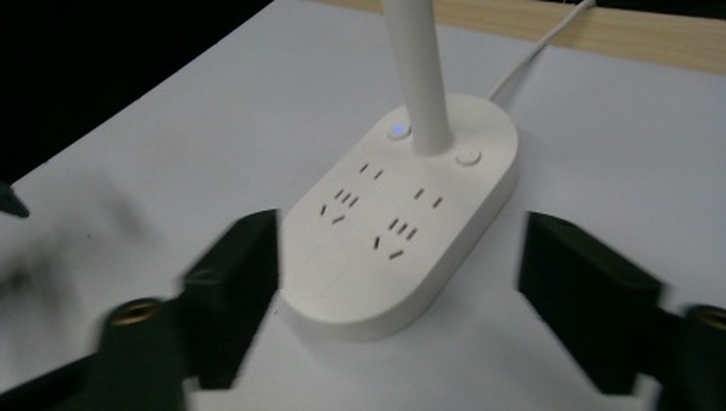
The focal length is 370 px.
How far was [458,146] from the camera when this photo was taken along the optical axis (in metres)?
0.229

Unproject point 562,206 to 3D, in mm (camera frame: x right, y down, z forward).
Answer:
(118, 1, 219)

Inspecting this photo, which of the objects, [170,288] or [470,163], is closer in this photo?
[470,163]

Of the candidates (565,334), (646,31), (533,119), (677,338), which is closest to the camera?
(677,338)

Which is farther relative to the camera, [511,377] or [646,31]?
[646,31]

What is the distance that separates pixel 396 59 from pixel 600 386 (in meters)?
0.159

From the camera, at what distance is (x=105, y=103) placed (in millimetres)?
526

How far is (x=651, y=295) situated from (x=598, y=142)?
0.687 ft

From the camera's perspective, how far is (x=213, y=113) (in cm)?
40.0

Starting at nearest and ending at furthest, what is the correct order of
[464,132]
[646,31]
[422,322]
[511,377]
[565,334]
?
1. [565,334]
2. [511,377]
3. [422,322]
4. [464,132]
5. [646,31]

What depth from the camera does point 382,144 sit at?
0.249m

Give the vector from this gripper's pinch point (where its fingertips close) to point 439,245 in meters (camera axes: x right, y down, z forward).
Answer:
(0.031, 0.014, 0.080)

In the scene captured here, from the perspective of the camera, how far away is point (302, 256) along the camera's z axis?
0.213m

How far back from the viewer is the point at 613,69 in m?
0.271

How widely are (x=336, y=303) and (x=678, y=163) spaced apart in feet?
0.691

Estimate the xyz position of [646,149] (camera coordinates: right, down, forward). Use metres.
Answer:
(0.173, -0.034, 0.224)

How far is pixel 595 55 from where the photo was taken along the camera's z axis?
285 mm

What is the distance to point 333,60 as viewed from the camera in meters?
0.393

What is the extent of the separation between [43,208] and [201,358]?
1.440ft

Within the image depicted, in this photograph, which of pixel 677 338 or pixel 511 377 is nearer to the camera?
pixel 677 338

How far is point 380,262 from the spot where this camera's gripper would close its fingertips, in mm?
87

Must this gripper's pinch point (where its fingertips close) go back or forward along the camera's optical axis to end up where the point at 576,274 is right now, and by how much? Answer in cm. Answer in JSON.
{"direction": "back", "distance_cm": 3.5}

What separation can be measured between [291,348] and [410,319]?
73mm

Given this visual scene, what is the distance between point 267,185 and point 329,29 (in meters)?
0.233

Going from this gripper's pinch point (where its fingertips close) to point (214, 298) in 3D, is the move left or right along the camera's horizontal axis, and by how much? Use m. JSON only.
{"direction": "left", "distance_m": 0.035}

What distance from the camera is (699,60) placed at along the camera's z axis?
0.260m

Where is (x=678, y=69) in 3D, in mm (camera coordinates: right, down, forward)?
(218, -94, 254)
